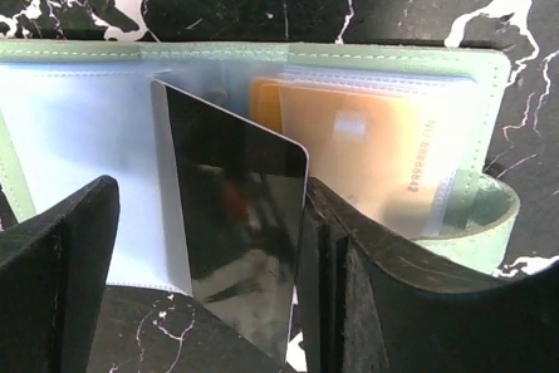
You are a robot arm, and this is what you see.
> Align with the black card near (241, 173): left or right? Return JSON.
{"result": "right"}
> Is the target, the orange-tan credit card near (369, 142), left or right of where the fingers are? Return JSON.
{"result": "right"}
> From the camera, how far is the orange-tan credit card near (369, 142)? I need it in cm. Return JSON.
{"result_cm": 13.8}
